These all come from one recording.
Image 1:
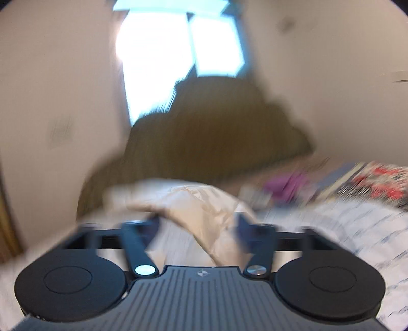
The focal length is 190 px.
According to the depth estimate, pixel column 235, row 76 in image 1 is 126 centimetres from the camera.
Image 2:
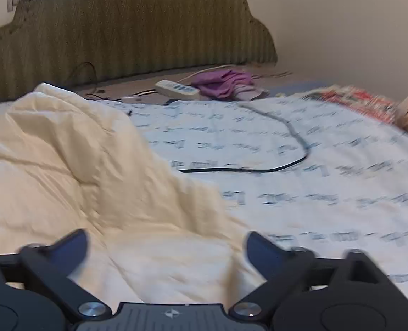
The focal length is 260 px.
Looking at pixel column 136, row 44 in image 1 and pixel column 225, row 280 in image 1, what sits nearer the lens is pixel column 225, row 280 in image 1.
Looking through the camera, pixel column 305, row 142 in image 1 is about 164 centimetres away.
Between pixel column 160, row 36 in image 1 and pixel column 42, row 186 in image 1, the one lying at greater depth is pixel column 160, row 36 in image 1.
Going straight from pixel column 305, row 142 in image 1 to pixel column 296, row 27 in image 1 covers 136 centimetres.
